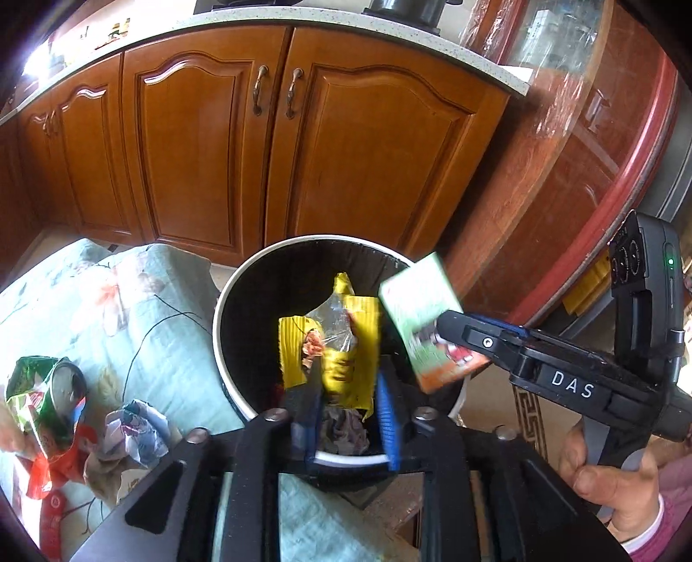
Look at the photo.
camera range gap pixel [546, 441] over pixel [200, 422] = 26.6 inches
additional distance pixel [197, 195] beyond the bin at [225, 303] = 15.9 inches
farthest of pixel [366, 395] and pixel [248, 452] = Pixel [366, 395]
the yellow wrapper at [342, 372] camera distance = 4.4 inches
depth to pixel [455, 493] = 1.9 inches
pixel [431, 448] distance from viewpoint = 2.6 inches
